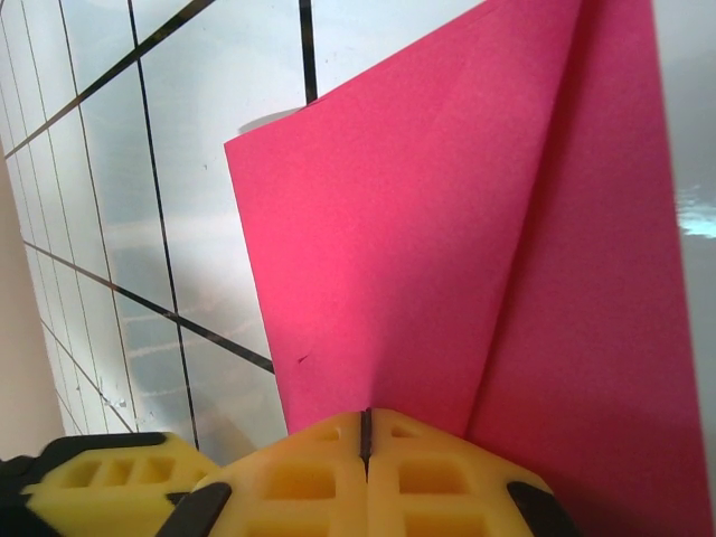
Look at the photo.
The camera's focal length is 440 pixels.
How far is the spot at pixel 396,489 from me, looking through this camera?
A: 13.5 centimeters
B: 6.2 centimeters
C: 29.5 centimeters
B: 6.2 centimeters
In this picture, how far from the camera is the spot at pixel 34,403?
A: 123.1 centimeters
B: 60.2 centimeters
B: 60.2 centimeters
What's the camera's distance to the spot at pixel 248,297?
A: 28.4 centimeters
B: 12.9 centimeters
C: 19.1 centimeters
B: 12.9 centimeters
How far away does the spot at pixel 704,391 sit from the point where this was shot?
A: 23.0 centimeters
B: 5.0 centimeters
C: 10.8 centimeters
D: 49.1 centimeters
B: 5.0 centimeters
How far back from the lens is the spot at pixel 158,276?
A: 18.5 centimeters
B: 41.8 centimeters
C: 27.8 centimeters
A: 18.5 centimeters
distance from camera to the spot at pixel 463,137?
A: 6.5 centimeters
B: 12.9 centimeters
A: 6.5 centimeters
